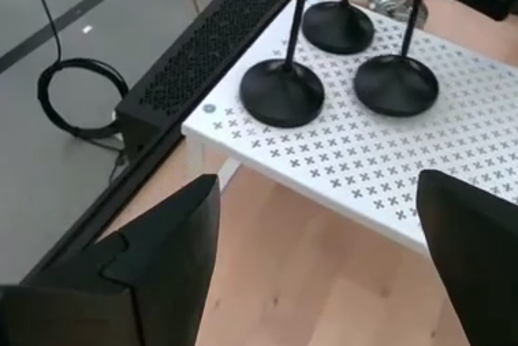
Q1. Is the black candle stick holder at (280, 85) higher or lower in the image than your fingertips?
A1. higher

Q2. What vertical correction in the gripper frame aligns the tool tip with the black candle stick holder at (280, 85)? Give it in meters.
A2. down 0.04 meters

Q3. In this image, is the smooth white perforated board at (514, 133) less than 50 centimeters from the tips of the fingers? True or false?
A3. true

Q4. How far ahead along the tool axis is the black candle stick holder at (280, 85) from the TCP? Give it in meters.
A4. approx. 0.23 meters

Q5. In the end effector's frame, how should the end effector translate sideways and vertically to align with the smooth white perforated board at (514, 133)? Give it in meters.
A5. right 0.18 meters / down 0.08 meters

